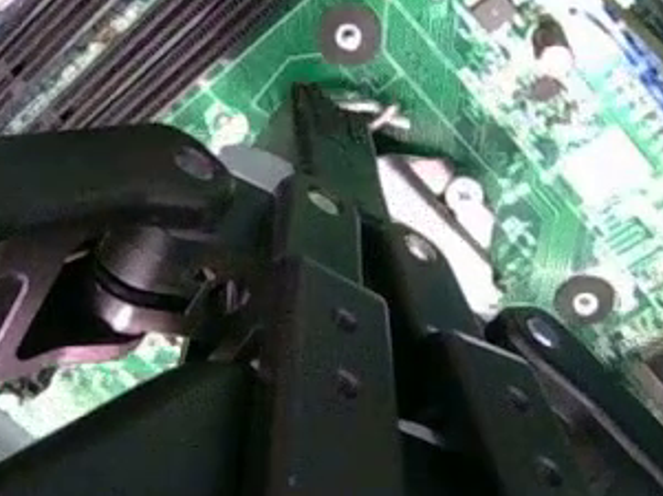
How far does the surface at (578, 175) lie from the point of view of this shot?
=> about 0.171 m
Please report the distance between the lens and the surface at (276, 316).
=> about 0.091 m
What distance separates the surface at (294, 115) from the camera?
=> about 0.149 m
How far away does the surface at (280, 466) sit from the point where this was shot?
=> about 0.071 m
What's the z-distance of the surface at (525, 104) from the camera?
=> about 0.164 m
